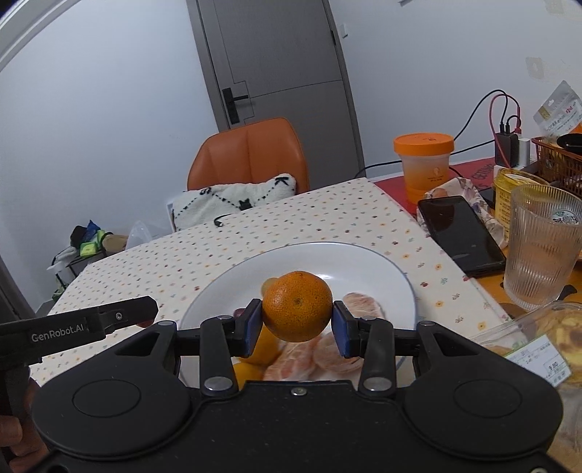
* **the orange seen at (x=298, y=306) vs the plate seen at (x=363, y=262) nearer camera:** the orange
* **lens-to-spot at (x=262, y=40) distance:** 135.5 centimeters
* **d(the orange seen at (x=298, y=306), the plate seen at (x=363, y=262)):** 15.1 centimeters
* **the spot at (x=340, y=210) camera depth:** 46.1 centimeters
* **camera-nearest of the spot at (x=380, y=37) and the spot at (x=82, y=162):** the spot at (x=380, y=37)
